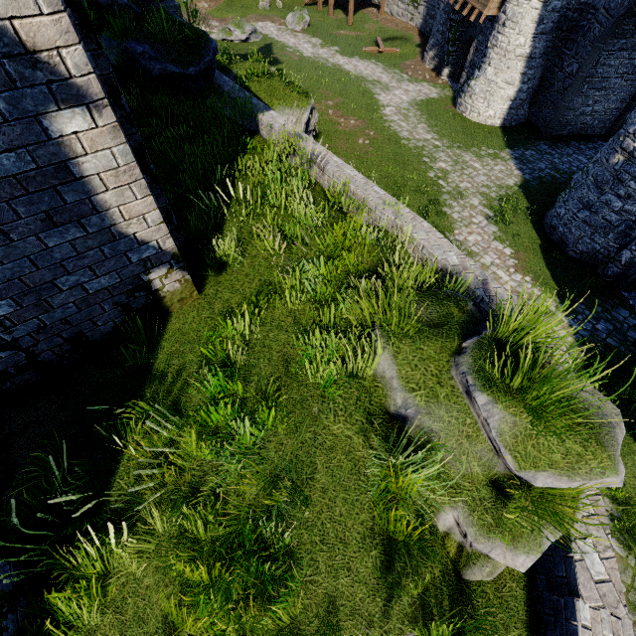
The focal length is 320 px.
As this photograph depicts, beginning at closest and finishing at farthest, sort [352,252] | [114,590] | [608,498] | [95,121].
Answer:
[95,121] < [114,590] < [352,252] < [608,498]

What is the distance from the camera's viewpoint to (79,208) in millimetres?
3207

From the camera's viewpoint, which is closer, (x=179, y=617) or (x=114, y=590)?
(x=179, y=617)

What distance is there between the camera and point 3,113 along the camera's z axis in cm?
246

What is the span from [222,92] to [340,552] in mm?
11834

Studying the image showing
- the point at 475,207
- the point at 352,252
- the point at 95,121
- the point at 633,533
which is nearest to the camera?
the point at 95,121

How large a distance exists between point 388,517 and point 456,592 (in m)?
1.02

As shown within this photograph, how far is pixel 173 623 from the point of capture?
2.97m

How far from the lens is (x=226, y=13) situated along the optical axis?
31422mm

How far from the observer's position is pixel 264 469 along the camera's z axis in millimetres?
3730

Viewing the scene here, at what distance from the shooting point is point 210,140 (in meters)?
7.48

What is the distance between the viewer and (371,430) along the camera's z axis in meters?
3.93

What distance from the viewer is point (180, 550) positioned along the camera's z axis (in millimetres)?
3281

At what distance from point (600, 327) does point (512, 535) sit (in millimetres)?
11215

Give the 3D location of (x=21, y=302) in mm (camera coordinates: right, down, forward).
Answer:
(-3258, -169, 3492)

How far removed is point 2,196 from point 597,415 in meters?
6.39

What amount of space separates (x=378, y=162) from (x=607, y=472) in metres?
16.8

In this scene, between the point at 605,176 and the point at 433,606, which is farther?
the point at 605,176

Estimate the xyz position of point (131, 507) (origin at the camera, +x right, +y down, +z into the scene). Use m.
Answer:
(-2.04, 2.08, 3.49)

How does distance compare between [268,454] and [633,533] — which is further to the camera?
[633,533]

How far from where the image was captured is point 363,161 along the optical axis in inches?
663

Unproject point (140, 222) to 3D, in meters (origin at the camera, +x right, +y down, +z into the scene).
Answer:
(-2.04, -1.11, 3.67)

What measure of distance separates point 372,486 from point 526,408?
6.10 ft
